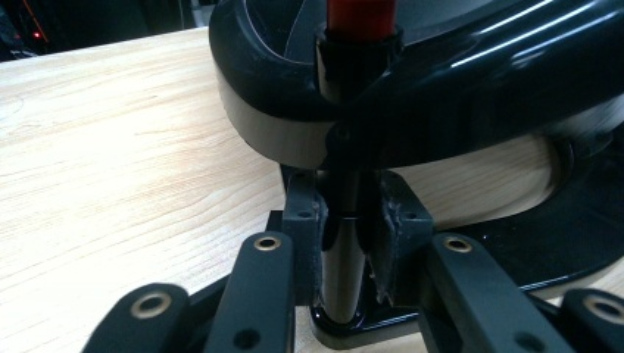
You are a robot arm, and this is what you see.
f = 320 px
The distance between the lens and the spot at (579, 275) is 13.4 cm.
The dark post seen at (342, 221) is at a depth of 8.7 cm.
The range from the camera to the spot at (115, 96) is 29.3 cm.
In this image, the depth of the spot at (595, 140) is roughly 21.5 cm.
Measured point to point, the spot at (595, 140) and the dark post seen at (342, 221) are 22.7 cm apart.
